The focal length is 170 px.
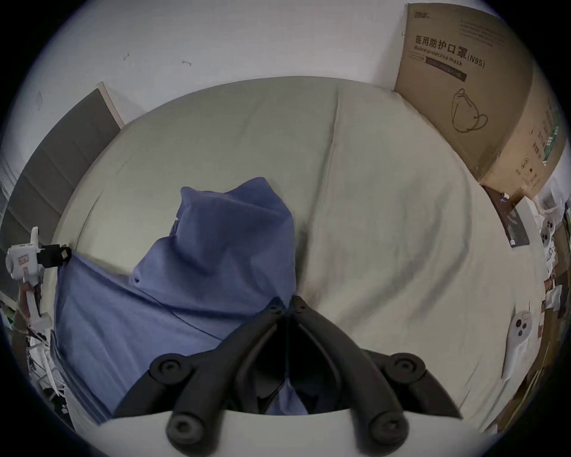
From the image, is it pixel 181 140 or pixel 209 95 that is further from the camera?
pixel 209 95

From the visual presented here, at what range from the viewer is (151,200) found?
0.669 ft

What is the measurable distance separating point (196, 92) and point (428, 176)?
0.893 m

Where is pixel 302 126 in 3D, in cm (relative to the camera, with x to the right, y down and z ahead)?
(3.0, -17.9, 26.2)

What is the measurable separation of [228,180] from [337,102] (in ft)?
1.121

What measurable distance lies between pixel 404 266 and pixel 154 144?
0.530 m

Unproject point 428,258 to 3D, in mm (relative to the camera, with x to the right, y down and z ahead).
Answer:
(157, 32, 140)

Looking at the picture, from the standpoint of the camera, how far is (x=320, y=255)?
15.2cm

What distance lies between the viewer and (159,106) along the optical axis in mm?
559

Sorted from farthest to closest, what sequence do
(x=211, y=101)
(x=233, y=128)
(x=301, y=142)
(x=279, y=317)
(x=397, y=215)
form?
(x=211, y=101), (x=233, y=128), (x=301, y=142), (x=397, y=215), (x=279, y=317)

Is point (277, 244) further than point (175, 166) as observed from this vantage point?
No

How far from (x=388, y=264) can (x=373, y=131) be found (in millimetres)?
255

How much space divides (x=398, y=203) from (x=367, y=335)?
6.00 inches

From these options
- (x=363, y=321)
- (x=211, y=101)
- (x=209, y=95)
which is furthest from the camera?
(x=209, y=95)

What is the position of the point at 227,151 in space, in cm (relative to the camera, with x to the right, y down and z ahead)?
(-9.3, -12.3, 24.0)

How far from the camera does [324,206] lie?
6.99 inches

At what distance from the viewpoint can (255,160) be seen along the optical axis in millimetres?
221

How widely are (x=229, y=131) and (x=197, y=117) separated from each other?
0.566 ft

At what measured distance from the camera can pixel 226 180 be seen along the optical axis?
206 mm

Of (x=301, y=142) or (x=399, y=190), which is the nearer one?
(x=399, y=190)

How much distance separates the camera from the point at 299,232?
0.165 metres

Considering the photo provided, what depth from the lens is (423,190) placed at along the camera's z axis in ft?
0.607

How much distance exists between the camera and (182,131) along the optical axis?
0.307m
